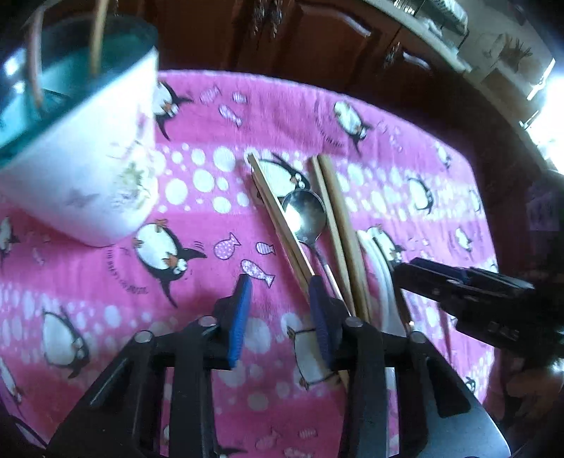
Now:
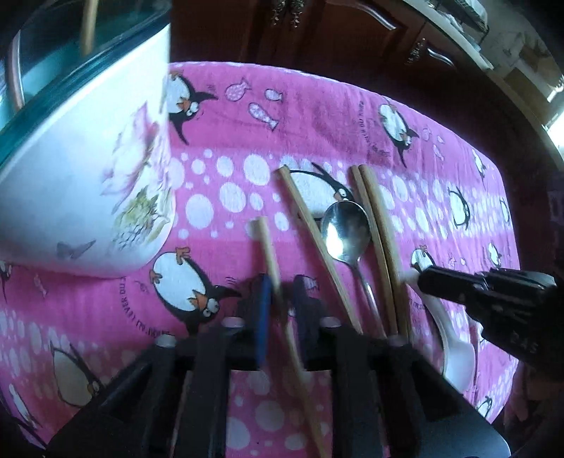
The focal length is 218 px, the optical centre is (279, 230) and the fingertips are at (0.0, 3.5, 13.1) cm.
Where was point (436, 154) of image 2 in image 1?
[394, 145]
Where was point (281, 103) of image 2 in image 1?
[246, 103]
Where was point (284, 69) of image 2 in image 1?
[251, 75]
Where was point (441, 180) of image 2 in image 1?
[399, 168]
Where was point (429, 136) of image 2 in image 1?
[385, 128]
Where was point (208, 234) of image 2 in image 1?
[182, 208]
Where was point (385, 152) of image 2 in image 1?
[339, 143]
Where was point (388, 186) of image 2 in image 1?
[343, 172]
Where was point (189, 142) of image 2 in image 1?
[170, 137]
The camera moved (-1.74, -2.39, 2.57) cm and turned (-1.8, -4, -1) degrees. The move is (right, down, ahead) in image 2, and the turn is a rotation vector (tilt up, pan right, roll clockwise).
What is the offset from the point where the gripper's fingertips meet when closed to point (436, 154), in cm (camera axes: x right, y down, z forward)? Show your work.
In image 1: (394, 145)
Lens distortion: too large to triangulate
Estimated depth ≈ 18.1 cm
Right of the camera ≈ 17.2 cm
Down from the camera ≈ -8.3 cm
Offset = (right, down, depth) - fingertips = (17.2, -8.3, 18.1) - (0.0, 3.5, 13.1) = (17.2, -11.8, 5.0) cm
Would closing now pinch that exact spot? no
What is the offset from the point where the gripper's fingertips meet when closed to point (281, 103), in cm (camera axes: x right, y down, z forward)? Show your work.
In image 1: (246, 103)
Lens distortion: too large to triangulate
Estimated depth ≈ 14.2 cm
Right of the camera ≈ 0.2 cm
Down from the camera ≈ -9.5 cm
Offset = (right, down, depth) - fingertips = (0.2, -9.5, 14.2) - (0.0, 3.5, 13.1) = (0.2, -13.0, 1.1) cm
Would closing now pinch that exact spot? no
